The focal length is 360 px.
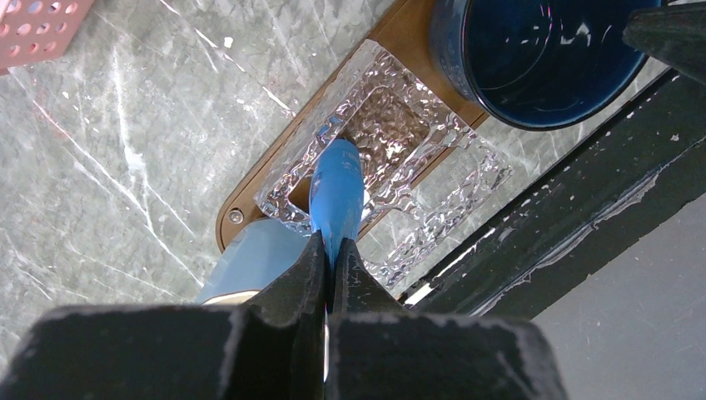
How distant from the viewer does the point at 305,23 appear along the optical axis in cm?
24.9

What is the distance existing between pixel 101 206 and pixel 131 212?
2.4 cm

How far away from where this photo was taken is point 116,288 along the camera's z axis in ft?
1.108

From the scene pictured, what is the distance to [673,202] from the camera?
32.0 centimetres

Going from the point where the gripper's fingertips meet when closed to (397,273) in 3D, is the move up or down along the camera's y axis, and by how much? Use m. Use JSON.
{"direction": "down", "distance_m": 0.025}

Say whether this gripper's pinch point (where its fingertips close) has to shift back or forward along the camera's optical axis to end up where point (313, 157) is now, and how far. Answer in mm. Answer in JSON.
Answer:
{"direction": "forward", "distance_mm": 28}

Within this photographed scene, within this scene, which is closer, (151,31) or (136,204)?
(151,31)

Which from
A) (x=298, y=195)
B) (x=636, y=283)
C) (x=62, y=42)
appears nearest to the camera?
(x=298, y=195)

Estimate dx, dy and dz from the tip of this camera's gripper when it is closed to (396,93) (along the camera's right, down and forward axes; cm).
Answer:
(2.7, -6.8, 1.8)

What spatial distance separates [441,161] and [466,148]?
0.014 metres

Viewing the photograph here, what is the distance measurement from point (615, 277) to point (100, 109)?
1.587 feet

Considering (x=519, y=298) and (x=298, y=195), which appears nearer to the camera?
(x=298, y=195)

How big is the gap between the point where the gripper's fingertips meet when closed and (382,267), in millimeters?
72

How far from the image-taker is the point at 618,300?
0.369 metres

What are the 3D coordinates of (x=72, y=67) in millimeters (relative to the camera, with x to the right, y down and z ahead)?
(-200, -96, 254)

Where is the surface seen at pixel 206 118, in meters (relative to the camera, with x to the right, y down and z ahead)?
(-0.112, -0.064, 0.274)

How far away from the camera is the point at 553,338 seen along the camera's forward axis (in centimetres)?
38.8

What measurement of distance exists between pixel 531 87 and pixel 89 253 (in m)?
0.378

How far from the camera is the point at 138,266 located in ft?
1.075

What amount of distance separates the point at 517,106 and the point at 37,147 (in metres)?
0.345

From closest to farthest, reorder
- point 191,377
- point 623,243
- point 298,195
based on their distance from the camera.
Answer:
point 191,377, point 298,195, point 623,243

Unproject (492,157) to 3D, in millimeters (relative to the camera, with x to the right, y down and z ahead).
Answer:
(72, -23, 185)

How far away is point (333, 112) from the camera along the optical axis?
0.170 meters

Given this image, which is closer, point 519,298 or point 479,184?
point 479,184

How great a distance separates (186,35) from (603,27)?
254mm

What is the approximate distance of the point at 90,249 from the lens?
318 millimetres

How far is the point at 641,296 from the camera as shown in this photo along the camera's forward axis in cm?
36.9
